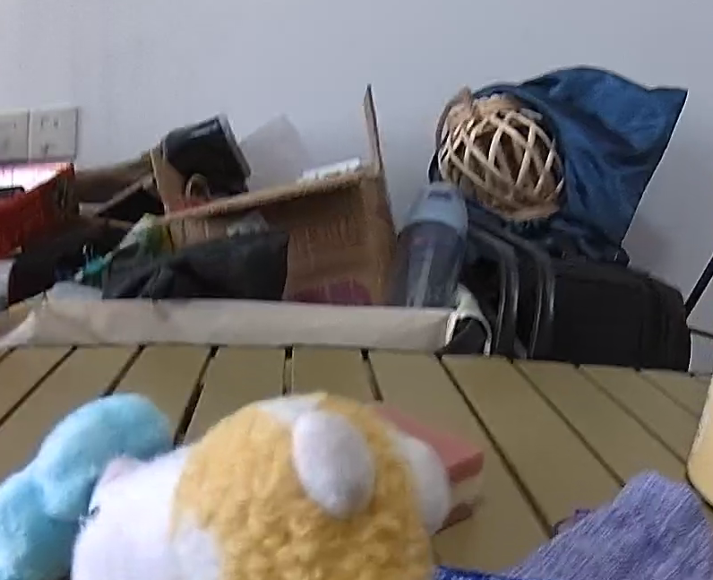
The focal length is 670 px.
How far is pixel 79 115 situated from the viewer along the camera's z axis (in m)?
1.013

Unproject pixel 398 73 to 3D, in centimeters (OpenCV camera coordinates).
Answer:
(6.4, -35.5, 104.3)

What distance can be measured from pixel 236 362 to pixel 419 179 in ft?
2.154

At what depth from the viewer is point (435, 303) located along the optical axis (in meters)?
0.645

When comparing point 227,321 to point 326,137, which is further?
point 326,137

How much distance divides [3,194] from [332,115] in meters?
0.510

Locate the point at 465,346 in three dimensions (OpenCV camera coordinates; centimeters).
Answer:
(9.5, 4.8, 57.7)

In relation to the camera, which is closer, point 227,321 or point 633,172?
point 227,321

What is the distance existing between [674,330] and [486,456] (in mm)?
530

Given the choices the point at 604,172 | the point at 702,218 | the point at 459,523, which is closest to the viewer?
the point at 459,523

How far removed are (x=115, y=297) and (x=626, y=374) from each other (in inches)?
17.53

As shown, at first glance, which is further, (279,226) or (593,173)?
(593,173)

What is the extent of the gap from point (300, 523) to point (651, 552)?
0.158 meters

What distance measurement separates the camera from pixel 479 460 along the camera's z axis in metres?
0.281

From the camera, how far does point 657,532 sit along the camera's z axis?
21.9 centimetres

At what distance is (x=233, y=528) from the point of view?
12.7cm

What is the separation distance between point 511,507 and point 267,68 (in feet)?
2.916

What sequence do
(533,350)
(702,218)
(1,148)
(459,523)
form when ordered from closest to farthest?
(459,523) → (533,350) → (1,148) → (702,218)

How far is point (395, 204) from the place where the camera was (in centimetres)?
107.5

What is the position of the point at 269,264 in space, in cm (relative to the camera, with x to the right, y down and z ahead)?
(-7.7, -2.4, 59.4)

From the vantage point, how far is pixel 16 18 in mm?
961

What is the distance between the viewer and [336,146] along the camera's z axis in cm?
105.7

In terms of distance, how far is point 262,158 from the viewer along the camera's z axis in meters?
0.930
